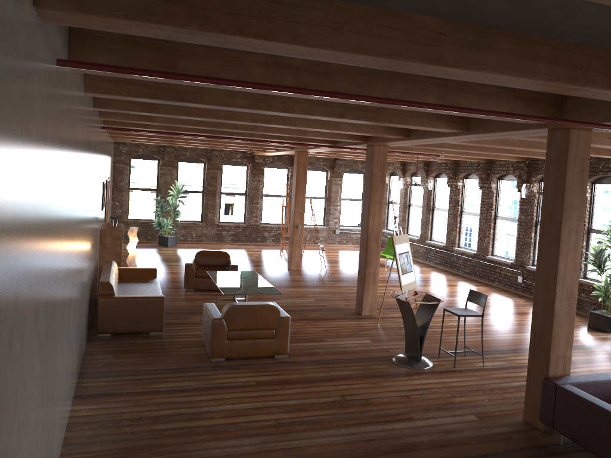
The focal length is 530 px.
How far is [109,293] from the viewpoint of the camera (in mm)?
7589

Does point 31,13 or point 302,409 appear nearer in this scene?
point 31,13

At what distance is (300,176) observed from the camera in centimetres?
1361

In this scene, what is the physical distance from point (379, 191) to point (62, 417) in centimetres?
637

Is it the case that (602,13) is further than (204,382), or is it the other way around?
(204,382)

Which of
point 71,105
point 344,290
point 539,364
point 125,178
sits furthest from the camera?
point 125,178

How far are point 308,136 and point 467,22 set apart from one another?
6.01m

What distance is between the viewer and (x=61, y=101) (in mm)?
3482

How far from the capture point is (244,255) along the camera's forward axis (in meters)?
15.7

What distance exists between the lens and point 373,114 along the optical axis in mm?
6131

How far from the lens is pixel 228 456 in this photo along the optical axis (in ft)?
14.9

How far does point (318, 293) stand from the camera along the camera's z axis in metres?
11.2

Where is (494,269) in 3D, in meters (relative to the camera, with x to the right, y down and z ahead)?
(4.78, 1.65, 13.38)

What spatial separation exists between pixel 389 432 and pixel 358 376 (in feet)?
4.71

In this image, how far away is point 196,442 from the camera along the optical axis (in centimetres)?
475

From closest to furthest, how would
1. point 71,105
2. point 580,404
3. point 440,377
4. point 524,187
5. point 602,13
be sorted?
1. point 602,13
2. point 71,105
3. point 580,404
4. point 440,377
5. point 524,187

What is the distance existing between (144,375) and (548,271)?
182 inches

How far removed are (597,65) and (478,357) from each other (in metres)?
5.26

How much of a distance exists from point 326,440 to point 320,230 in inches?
560

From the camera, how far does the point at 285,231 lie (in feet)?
61.2

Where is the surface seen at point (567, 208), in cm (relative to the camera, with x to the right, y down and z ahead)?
(261, 4, 527)

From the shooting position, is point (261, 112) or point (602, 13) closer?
point (602, 13)

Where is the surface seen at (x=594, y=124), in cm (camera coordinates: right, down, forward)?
(248, -69, 454)
